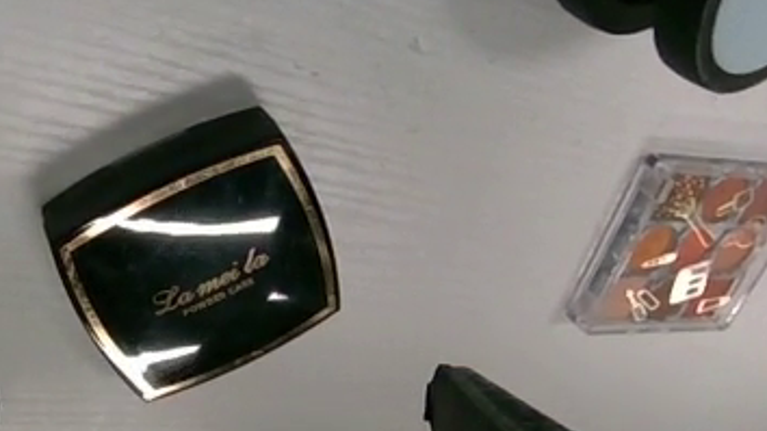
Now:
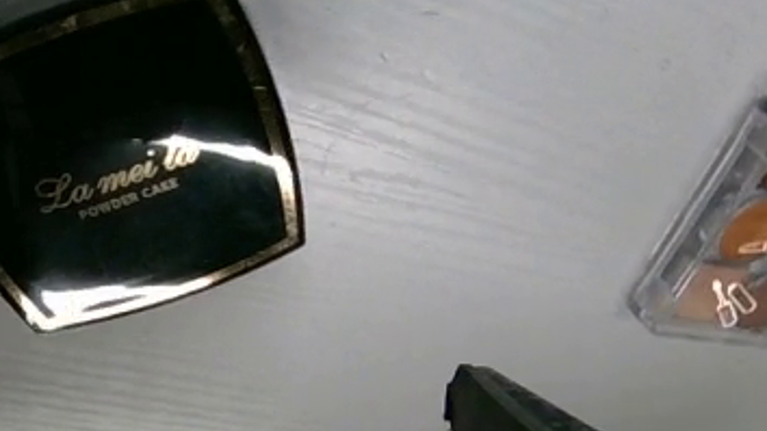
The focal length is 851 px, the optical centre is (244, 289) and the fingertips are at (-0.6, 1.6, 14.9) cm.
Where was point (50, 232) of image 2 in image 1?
[160, 328]
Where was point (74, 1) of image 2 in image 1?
[182, 167]
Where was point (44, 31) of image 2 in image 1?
[163, 191]
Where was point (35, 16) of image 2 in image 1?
[156, 181]
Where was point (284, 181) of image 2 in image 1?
[326, 267]
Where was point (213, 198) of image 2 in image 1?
[277, 287]
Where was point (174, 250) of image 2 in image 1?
[249, 327]
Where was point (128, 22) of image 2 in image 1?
[221, 178]
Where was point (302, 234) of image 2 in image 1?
[338, 302]
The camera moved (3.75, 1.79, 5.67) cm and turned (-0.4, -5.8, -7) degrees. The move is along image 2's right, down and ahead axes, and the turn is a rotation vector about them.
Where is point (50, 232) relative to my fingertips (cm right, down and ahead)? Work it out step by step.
Same point in image 1: (160, 328)
Lens distortion: small
With the camera's turn undone = (160, 328) rotated by (0.4, 5.8, 7) degrees = (242, 317)
Disparity in x = 242 − 50 = 192 px
Pixels from centre = 242 − 244 = -2 px
Depth = (focal length × move right − pixels from centre × move ahead) ÷ disparity = (851 × 3.75 − (-2) × 5.67) ÷ 192 = (3191.25 − (-11.34)) ÷ 192 = 3202.59 ÷ 192 = 16.7 cm
Right of the camera = (x − centre x) × depth ÷ focal length = (50 − 244) × 16.7 ÷ 851 = -3.8 cm
Down from the camera = (y − centre y) × depth ÷ focal length = (232 − 289) × 16.7 ÷ 851 = -1.1 cm
From the fingertips = (right, down, depth) − fingertips = (-3.8, -1.1, 16.7) − (-0.6, 1.6, 14.9) = (-3.2, -2.7, 1.8) cm
Would closing now pinch that exact spot? no
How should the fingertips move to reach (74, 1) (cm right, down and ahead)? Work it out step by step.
Same point in image 1: (182, 167)
Lens distortion: small
With the camera's turn undone = (182, 167) rotated by (0.4, 5.8, 7) degrees = (284, 160)
Disparity in x = 284 − 74 = 210 px
Pixels from centre = 284 − 244 = 40 px
Depth = (focal length × move right − pixels from centre × move ahead) ÷ disparity = (851 × 3.75 − 40 × 5.67) ÷ 210 = (3191.25 − 226.8) ÷ 210 = 2964.45 ÷ 210 = 14.1 cm
Right of the camera = (x − centre x) × depth ÷ focal length = (74 − 244) × 14.1 ÷ 851 = -2.8 cm
Down from the camera = (y − centre y) × depth ÷ focal length = (1 − 289) × 14.1 ÷ 851 = -4.8 cm
From the fingertips = (right, down, depth) − fingertips = (-2.8, -4.8, 14.1) − (-0.6, 1.6, 14.9) = (-2.2, -6.4, -0.8) cm
Would closing now pinch that exact spot? no
